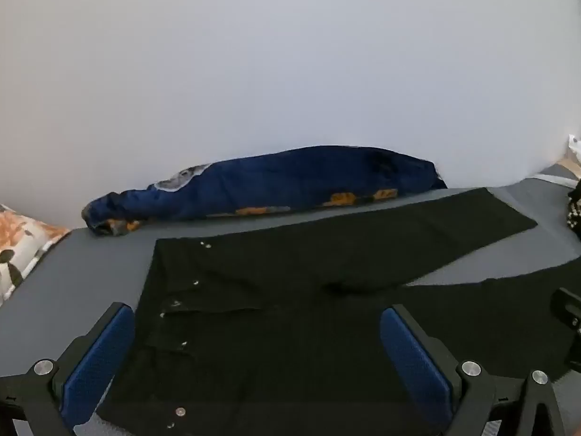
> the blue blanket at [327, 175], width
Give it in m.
I'd estimate 0.118 m.
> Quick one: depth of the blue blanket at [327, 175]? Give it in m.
Approximately 0.570 m.
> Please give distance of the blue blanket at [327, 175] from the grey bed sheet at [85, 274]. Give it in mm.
~521 mm
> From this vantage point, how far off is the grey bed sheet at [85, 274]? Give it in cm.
Depth: 49.1 cm.
